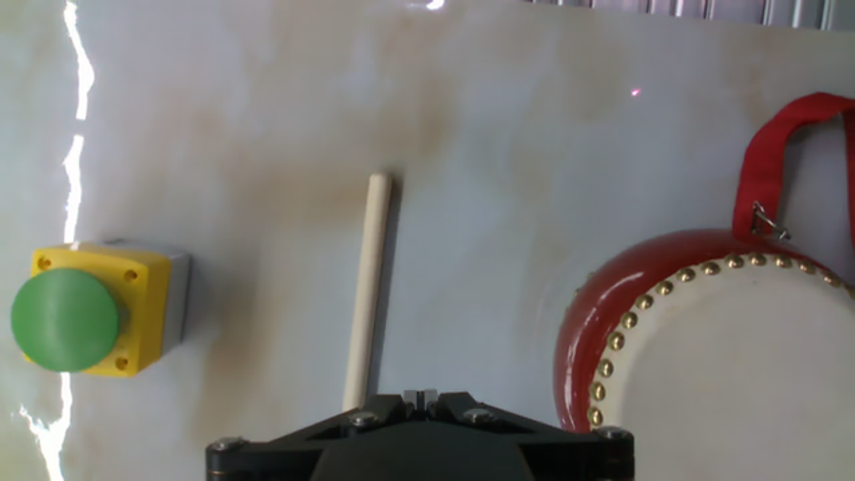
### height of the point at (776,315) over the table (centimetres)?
11.4 cm

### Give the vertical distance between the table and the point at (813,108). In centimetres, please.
2.3 cm

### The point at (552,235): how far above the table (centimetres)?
0.0 cm

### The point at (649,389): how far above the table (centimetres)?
11.5 cm

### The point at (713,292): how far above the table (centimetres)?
11.0 cm

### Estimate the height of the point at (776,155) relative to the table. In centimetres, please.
1.8 cm

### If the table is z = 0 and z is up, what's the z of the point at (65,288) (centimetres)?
8.6 cm

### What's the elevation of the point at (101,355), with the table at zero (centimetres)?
8.3 cm

